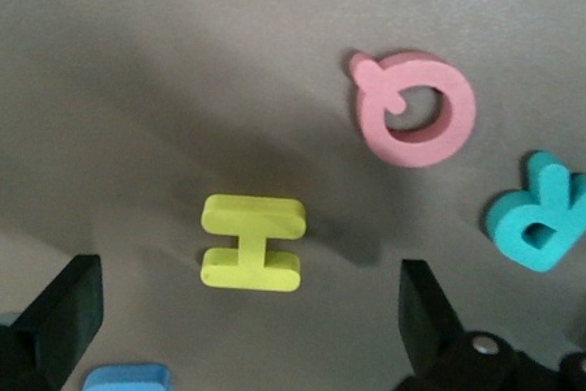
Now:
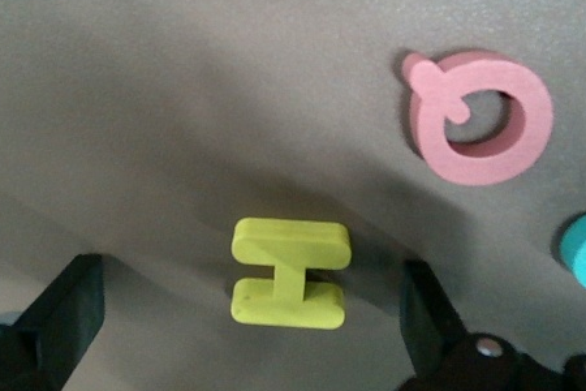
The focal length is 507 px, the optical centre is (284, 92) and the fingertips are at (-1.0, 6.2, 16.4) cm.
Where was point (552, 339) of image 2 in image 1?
[480, 301]
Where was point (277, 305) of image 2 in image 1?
[241, 271]
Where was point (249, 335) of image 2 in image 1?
[216, 295]
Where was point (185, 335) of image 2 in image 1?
[159, 296]
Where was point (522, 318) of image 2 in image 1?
[455, 283]
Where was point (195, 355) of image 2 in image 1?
[169, 313]
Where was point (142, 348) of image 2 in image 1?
[120, 306]
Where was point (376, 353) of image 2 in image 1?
[329, 312]
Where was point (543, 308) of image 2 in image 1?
[471, 273]
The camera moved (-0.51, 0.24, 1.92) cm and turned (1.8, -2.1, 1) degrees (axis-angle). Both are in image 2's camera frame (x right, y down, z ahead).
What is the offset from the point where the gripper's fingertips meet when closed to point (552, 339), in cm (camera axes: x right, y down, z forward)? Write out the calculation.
In image 1: (480, 301)
Lens distortion: small
With the camera's turn undone = (480, 301) rotated by (-1.8, 2.1, -1) degrees = (508, 320)
Parallax in x = 508 − 552 = -44 px
Pixels from centre = 508 − 284 = 224 px
Depth = (focal length × move right − pixels from centre × move ahead) ÷ parallax = (507 × (-0.51) − 224 × 1.92) ÷ (-44) = (-258.57 − 430.08) ÷ (-44) = -688.65 ÷ (-44) = 15.7 cm
Right of the camera = (x − centre x) × depth ÷ focal length = (552 − 284) × 15.7 ÷ 507 = 8.3 cm
Down from the camera = (y − centre y) × depth ÷ focal length = (339 − 92) × 15.7 ÷ 507 = 7.6 cm
From the fingertips = (right, down, depth) − fingertips = (8.3, 7.6, 15.7) − (-1.0, 6.2, 16.4) = (9.3, 1.4, -0.7) cm
Between the fingers? no
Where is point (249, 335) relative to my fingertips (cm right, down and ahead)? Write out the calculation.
In image 1: (216, 295)
Lens distortion: small
With the camera's turn undone = (216, 295) rotated by (-1.8, 2.1, -1) degrees = (238, 314)
Parallax in y = 314 − 335 = -21 px
Pixels from centre = 314 − 92 = 222 px
Depth = (focal length × move down − pixels from centre × move ahead) ÷ parallax = (507 × 0.24 − 222 × 1.92) ÷ (-21) = (121.68 − 426.24) ÷ (-21) = -304.56 ÷ (-21) = 14.5 cm
Right of the camera = (x − centre x) × depth ÷ focal length = (249 − 284) × 14.5 ÷ 507 = -1.0 cm
Down from the camera = (y − centre y) × depth ÷ focal length = (335 − 92) × 14.5 ÷ 507 = 6.9 cm
From the fingertips = (right, down, depth) − fingertips = (-1.0, 6.9, 14.5) − (-1.0, 6.2, 16.4) = (0.0, 0.7, -1.9) cm
Between the fingers? yes
